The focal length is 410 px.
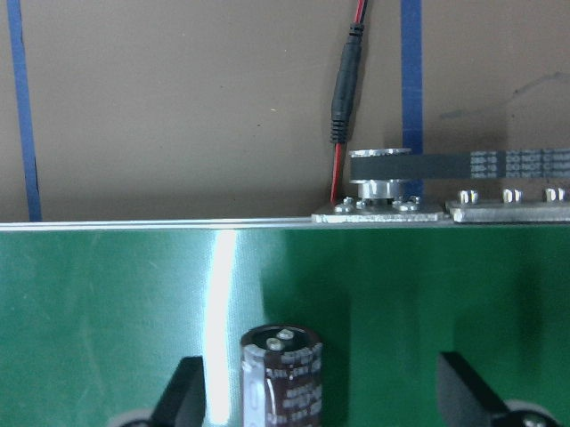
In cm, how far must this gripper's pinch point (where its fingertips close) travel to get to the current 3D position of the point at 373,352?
2.2

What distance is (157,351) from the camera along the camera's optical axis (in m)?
0.185

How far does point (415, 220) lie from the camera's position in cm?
15.3

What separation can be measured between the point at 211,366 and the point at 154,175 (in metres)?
0.123

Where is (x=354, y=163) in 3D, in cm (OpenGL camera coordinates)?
(2.8, 2.1, -17.9)

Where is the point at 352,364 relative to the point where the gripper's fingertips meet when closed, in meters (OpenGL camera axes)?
(0.014, -0.001, -0.004)

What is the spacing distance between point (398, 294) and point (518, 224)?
48 mm

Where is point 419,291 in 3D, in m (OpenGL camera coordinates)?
(0.048, -0.030, -0.154)

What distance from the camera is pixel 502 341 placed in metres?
0.149

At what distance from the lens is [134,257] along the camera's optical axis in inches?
7.19

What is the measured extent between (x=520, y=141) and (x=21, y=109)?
0.297 meters

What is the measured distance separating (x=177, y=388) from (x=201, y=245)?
6.4cm

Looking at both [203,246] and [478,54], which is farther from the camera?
[478,54]

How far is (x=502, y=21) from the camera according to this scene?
19.7 centimetres

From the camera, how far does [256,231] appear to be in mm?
166

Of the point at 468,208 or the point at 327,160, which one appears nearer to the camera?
the point at 468,208

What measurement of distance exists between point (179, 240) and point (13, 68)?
0.192 metres

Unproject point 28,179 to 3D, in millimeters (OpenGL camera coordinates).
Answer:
(-173, 21, -271)

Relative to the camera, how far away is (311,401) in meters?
0.153

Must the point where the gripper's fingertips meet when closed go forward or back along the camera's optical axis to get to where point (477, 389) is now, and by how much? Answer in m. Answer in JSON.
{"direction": "back", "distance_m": 0.040}

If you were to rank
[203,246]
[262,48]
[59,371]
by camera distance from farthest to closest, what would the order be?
[262,48], [59,371], [203,246]

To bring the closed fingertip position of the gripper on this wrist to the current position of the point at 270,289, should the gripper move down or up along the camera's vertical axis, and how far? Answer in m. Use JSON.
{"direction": "up", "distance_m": 0.028}

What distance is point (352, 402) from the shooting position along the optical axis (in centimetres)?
16.6

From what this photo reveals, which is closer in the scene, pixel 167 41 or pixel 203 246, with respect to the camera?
pixel 203 246

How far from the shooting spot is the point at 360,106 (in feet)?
0.710

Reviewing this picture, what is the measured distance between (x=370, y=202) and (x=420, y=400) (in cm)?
8.1

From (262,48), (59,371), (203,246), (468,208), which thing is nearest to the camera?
(468,208)
